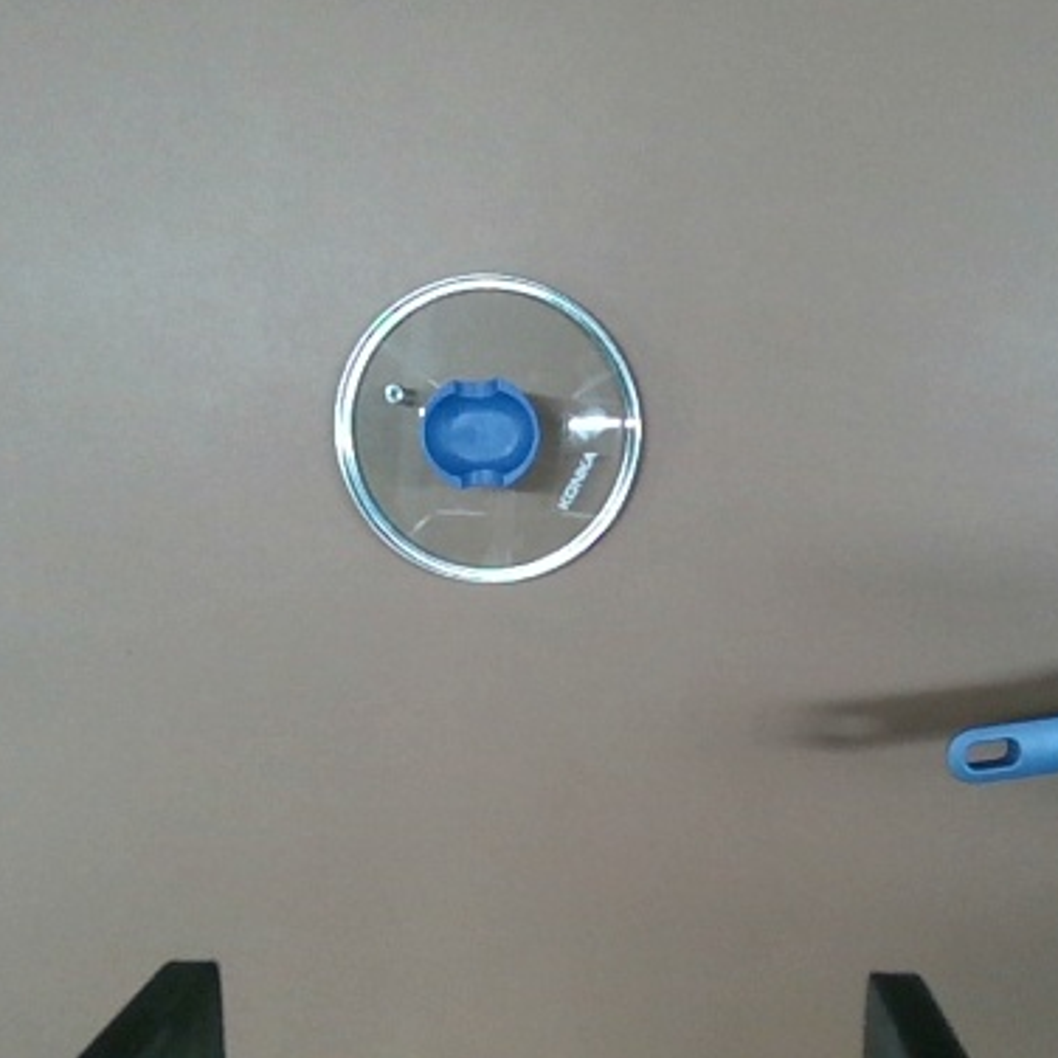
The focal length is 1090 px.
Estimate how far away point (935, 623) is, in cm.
64.2
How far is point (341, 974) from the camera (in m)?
0.684
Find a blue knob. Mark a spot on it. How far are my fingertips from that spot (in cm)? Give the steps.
Where the fingertips would meet: at (545, 1035), depth ≈ 16.4 cm
Blue knob: at (482, 434), depth ≈ 57.1 cm
Ahead = object depth − fingertip depth = 57.1 − 16.4 = 40.7 cm
Right of the fingertips ≈ -5.8 cm
Down from the fingertips ≈ -16.1 cm
Total distance = √(ahead² + right² + down²) = √(40.7² + (-5.8)² + (-16.1)²) = 44.2 cm
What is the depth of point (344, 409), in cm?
61.6
